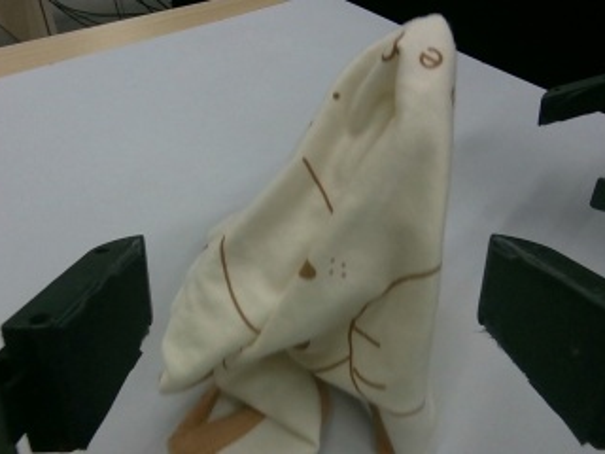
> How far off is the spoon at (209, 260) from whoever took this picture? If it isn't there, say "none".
none
> Report the depth value at the cloth at (337, 235). If it isn't there, say "none".
Roughly 13.7 centimetres from the viewpoint.
